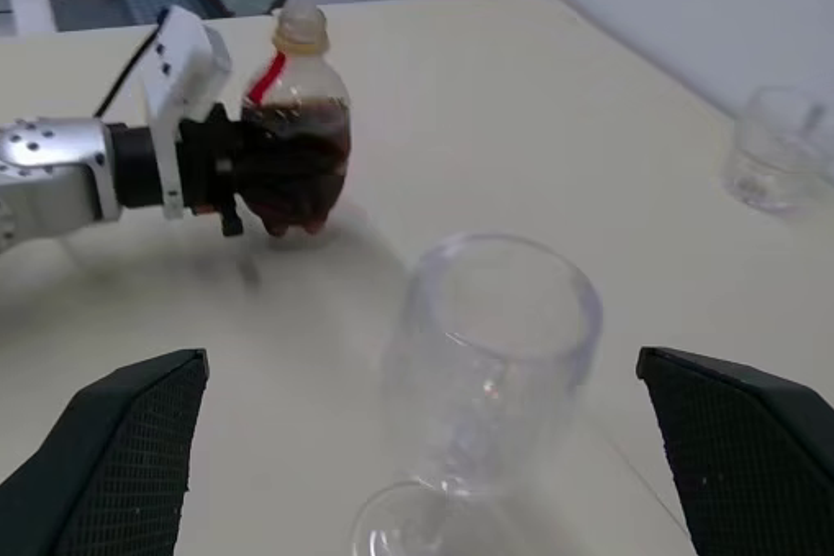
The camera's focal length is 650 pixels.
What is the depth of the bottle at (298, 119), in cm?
42.9
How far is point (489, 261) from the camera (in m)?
0.216
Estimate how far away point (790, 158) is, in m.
0.549
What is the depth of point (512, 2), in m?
0.890
